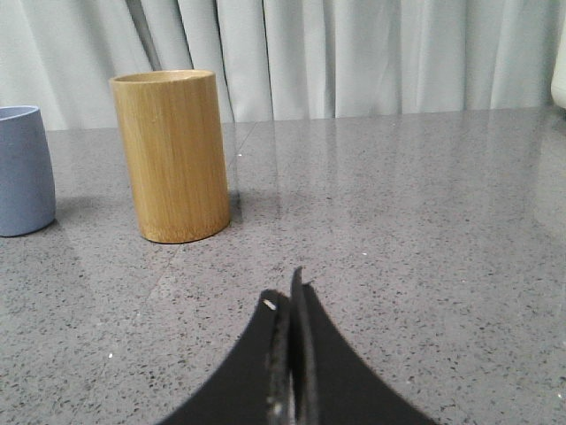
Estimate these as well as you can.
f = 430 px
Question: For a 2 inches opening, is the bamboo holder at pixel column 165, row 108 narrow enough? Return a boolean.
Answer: false

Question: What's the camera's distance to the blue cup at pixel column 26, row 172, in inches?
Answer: 14.8 inches

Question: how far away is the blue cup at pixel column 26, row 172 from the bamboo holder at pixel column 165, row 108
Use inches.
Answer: 6.0 inches

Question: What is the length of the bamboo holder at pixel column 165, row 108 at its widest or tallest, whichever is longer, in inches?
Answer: 5.9 inches

